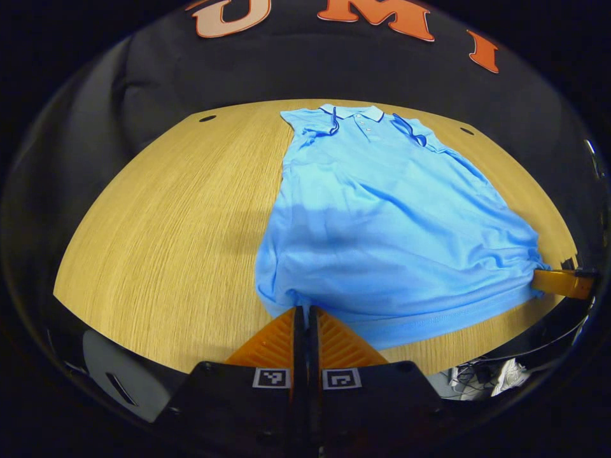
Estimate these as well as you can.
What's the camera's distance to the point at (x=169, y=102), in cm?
about 47.6 centimetres
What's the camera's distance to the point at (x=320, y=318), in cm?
about 12.5 centimetres
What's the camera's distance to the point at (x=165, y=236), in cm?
about 20.5 centimetres
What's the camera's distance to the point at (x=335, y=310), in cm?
about 14.7 centimetres
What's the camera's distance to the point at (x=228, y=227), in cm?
about 21.0 centimetres
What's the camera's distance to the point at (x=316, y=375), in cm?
about 6.6 centimetres
